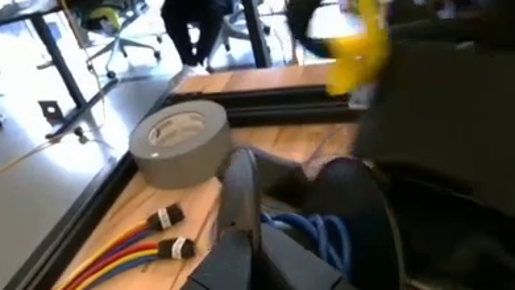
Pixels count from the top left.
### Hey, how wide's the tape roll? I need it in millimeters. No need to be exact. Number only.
127

